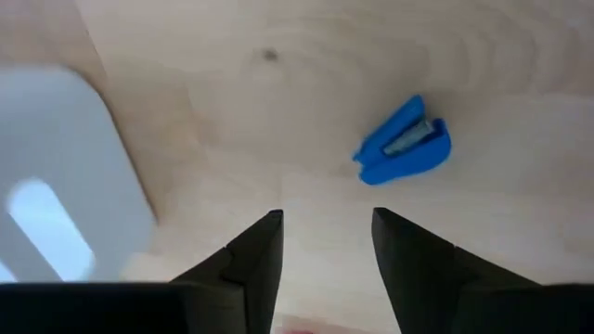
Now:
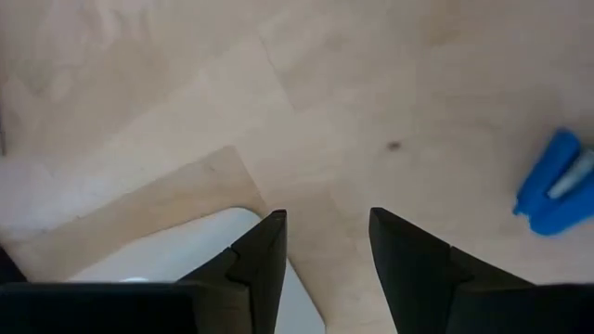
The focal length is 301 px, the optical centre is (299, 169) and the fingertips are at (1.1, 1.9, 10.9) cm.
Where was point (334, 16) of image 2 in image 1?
out of view
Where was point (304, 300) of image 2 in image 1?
[136, 192]
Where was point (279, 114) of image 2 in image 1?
out of view
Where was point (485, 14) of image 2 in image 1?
out of view
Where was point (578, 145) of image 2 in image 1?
[422, 114]
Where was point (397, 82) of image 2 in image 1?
out of view
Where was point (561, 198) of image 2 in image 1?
[392, 155]
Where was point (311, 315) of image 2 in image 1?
[139, 210]
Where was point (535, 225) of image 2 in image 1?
[365, 174]
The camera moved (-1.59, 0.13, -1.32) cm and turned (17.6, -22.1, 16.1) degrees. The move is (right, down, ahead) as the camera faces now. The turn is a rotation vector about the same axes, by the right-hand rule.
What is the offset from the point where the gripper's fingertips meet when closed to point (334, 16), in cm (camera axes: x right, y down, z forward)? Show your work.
In image 1: out of view, so can't triangulate
Depth ~ 13.5 cm
Right of the camera = (x - centre x) * depth / focal length = (334 - 299) * 13.5 / 301 = 1.6 cm
Down from the camera = (y - centre y) * depth / focal length = (16 - 169) * 13.5 / 301 = -6.9 cm
From the fingertips = (right, down, depth) - fingertips = (1.6, -6.9, 13.5) - (1.1, 1.9, 10.9) = (0.5, -8.8, 2.6) cm
Is that point where the fingertips would close? no
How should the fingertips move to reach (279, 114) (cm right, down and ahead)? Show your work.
In image 1: out of view, so can't triangulate
Depth ~ 16.9 cm
Right of the camera = (x - centre x) * depth / focal length = (279 - 299) * 16.9 / 301 = -1.1 cm
Down from the camera = (y - centre y) * depth / focal length = (114 - 169) * 16.9 / 301 = -3.1 cm
From the fingertips = (right, down, depth) - fingertips = (-1.1, -3.1, 16.9) - (1.1, 1.9, 10.9) = (-2.2, -5.0, 6.0) cm
Is that point where the fingertips would close? no
